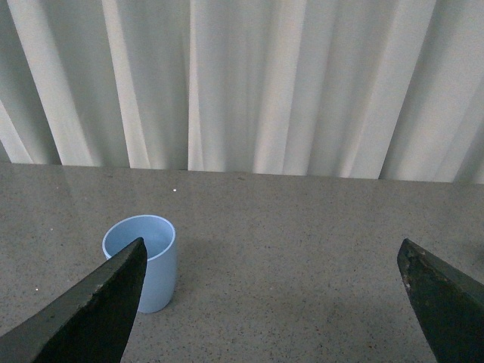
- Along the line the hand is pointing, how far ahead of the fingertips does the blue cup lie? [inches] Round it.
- 9in
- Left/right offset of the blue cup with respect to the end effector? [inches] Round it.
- left 4in
